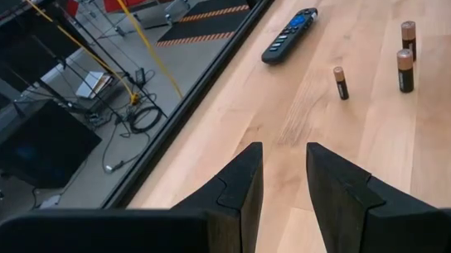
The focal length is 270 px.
[request] The black-and-copper battery @ 404,55 within 0.4 metres of the fingers' ends?
1: Yes 2: No
[reply] 1
[request] How far to go forward till I'm level with the black remote @ 275,54?
1: 0.17 metres 2: 0.58 metres 3: 0.31 metres
[reply] 3
